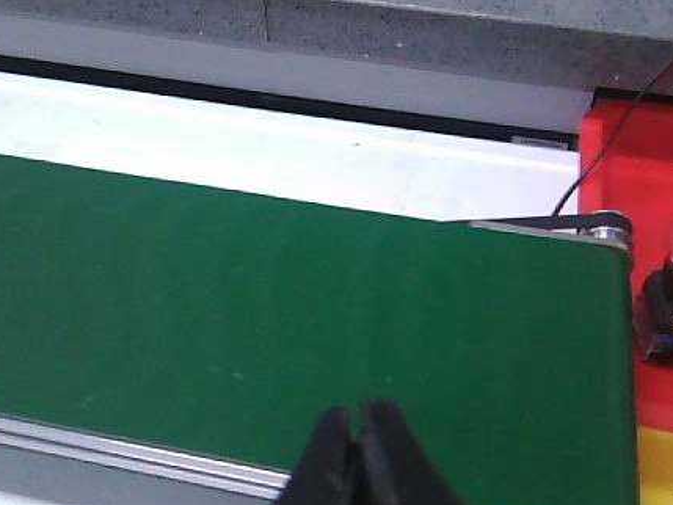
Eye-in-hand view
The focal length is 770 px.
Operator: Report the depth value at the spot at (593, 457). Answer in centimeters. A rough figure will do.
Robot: 29 centimeters or so.
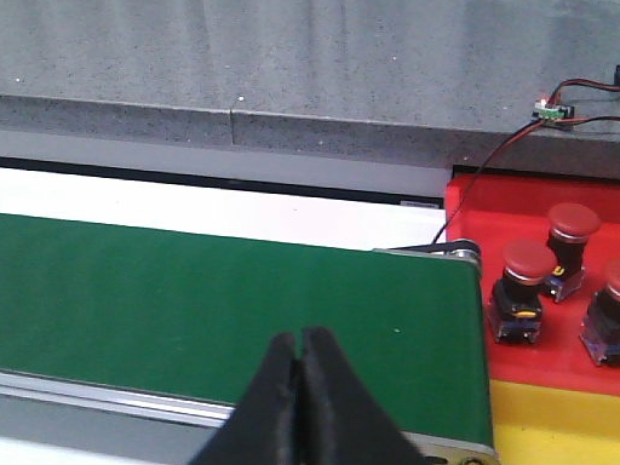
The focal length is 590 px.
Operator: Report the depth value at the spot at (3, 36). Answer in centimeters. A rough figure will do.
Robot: 74 centimeters or so.
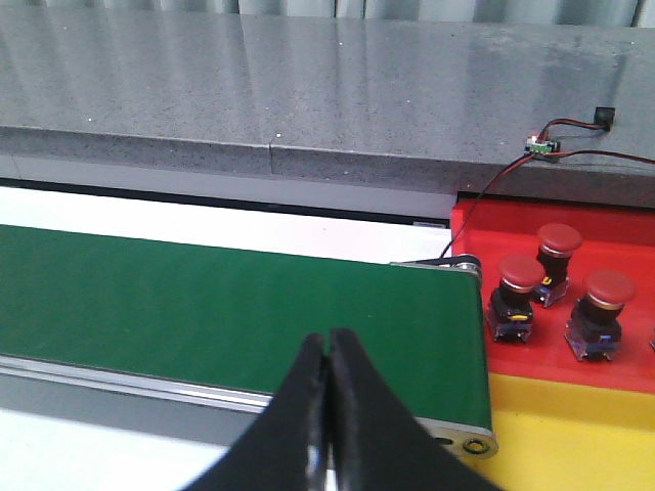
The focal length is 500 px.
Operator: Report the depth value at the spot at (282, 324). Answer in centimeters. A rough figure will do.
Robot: 39 centimeters or so.
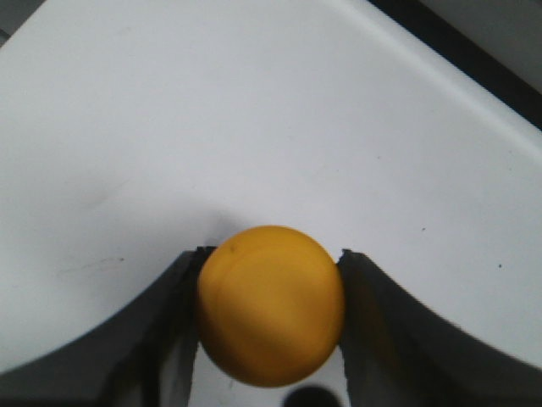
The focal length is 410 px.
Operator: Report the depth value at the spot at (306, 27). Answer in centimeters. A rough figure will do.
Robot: 21 centimeters or so.
